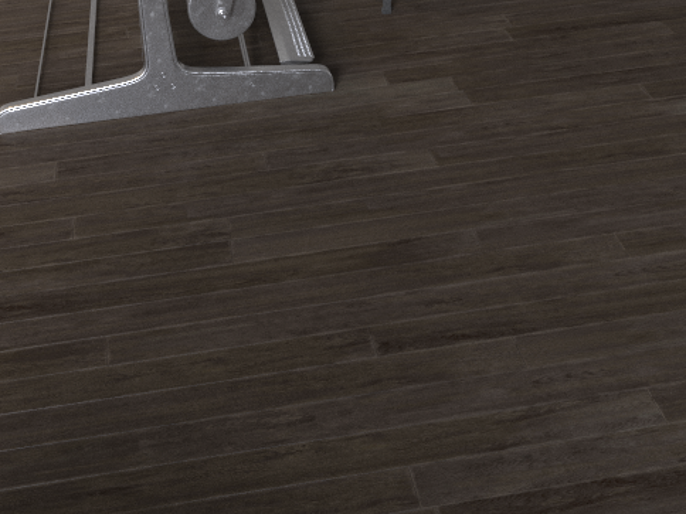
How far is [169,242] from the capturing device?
3004 millimetres

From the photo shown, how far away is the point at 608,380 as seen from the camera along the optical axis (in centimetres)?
244

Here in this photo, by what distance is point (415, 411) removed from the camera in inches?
94.8

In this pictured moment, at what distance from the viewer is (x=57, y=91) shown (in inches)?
151

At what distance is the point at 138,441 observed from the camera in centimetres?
239

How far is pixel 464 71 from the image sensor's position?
12.3 feet

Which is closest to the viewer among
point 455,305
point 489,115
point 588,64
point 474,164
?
point 455,305

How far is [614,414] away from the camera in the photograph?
236cm

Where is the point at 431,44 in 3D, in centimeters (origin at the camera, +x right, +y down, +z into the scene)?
(28, -67, 394)

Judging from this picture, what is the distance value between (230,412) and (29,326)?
0.57 m

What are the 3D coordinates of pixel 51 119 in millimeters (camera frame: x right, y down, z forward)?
(-838, -396, 3596)

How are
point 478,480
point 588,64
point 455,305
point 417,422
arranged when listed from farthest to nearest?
point 588,64
point 455,305
point 417,422
point 478,480

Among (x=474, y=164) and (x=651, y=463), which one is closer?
(x=651, y=463)

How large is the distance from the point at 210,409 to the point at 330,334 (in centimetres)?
32

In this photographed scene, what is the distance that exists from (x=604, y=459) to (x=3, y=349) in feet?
4.13

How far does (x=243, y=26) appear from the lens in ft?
11.9

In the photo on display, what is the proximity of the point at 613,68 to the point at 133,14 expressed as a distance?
170 cm

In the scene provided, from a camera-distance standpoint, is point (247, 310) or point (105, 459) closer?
point (105, 459)

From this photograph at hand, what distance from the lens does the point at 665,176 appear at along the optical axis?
3105mm

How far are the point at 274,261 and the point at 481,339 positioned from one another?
564mm

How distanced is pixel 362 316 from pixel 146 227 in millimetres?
681

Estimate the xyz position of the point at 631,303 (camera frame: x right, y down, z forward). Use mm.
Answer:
(605, 97, 2649)

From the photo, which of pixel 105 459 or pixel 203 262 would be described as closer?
pixel 105 459
